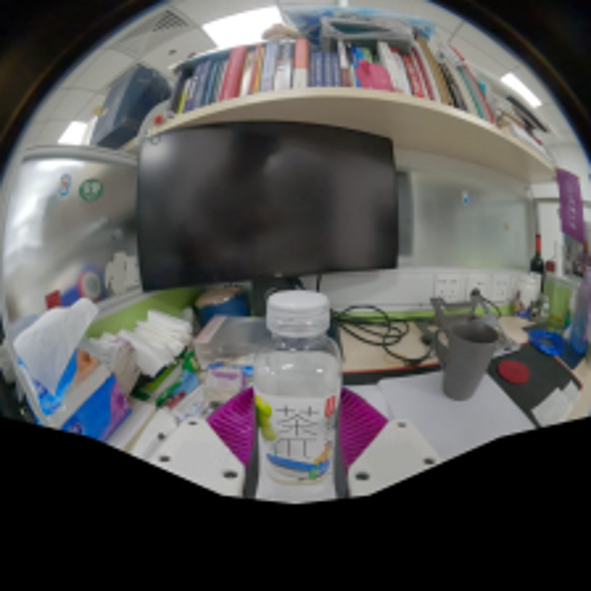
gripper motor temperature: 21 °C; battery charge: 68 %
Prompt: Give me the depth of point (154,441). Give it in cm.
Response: Its depth is about 19.5 cm.

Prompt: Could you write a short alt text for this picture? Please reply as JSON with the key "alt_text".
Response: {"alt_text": "Fisheye view of a cluttered office desk, with a clear bottle held between purple gripper fingers."}

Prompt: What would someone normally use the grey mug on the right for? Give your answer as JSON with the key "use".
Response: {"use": "holding drinks such as coffee, tea or water"}

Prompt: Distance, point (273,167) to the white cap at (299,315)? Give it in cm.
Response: Roughly 37.8 cm.

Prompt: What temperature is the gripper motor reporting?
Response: The gripper motor is reporting 21 °C.

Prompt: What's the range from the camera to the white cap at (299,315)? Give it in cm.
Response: I'd estimate 10.1 cm.

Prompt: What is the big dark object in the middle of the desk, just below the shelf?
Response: It is a black computer monitor with its screen off.

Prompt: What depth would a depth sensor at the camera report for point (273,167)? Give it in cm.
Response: Its depth is about 38.4 cm.

